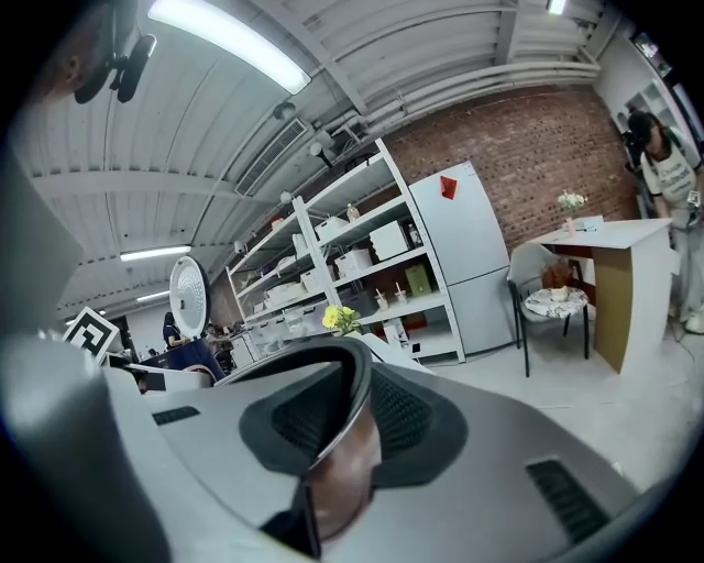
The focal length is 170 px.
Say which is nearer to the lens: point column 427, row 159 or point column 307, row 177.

point column 427, row 159

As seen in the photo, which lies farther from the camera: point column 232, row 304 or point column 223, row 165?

point column 232, row 304

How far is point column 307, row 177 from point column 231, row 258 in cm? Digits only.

278

